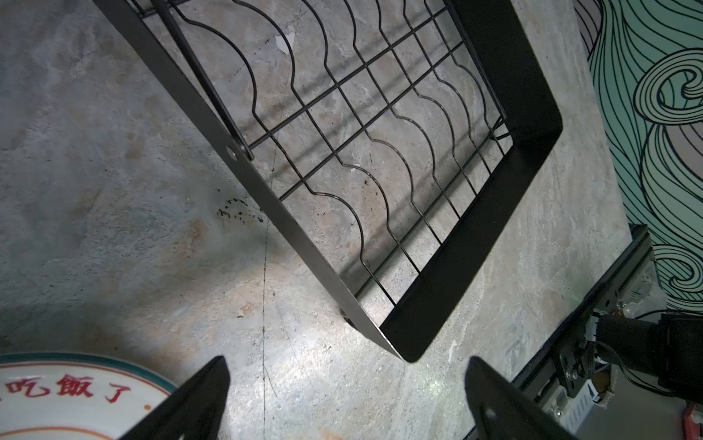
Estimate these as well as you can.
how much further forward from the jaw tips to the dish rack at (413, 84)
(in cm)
21.0 cm
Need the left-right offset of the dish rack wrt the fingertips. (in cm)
Right 6.6 cm
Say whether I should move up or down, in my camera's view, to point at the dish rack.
Up
